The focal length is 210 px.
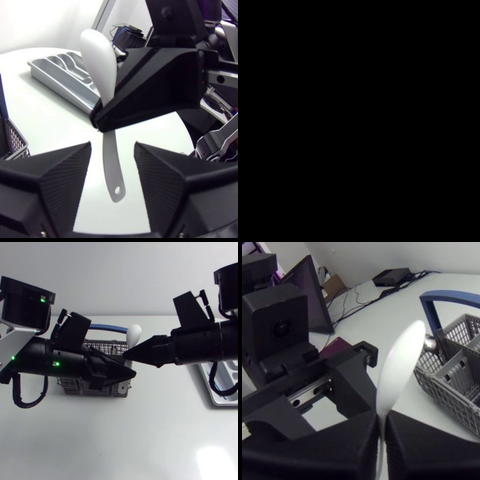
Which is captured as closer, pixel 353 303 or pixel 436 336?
pixel 436 336

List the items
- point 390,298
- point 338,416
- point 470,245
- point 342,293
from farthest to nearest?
point 342,293 > point 390,298 > point 470,245 > point 338,416

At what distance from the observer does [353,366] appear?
15.6cm

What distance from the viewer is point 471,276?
691 mm

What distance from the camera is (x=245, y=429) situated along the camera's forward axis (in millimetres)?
124

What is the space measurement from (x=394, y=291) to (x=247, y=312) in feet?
3.074

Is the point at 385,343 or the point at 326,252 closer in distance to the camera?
the point at 385,343

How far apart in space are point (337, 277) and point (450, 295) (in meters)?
2.177

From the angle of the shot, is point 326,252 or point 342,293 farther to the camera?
point 326,252

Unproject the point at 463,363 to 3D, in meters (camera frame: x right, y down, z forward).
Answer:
(0.169, 0.004, 0.317)

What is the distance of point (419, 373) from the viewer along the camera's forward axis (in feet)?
1.100

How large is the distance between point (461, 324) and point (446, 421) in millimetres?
187

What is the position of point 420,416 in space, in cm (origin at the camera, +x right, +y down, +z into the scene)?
(11.7, 11.2, 39.6)

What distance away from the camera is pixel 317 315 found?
101.6 cm

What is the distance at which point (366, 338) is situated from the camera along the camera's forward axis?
77.2 cm

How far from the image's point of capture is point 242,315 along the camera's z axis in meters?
0.135

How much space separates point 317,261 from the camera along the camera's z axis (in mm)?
2485

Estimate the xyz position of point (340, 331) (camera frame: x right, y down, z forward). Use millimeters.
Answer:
(-97, -134, 962)

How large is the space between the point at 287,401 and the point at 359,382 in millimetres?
51

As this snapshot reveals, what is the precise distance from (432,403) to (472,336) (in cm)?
16.0

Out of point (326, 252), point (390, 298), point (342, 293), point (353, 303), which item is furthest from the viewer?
point (326, 252)

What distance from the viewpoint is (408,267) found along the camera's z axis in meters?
1.077

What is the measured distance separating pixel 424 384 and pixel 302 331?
0.262 metres
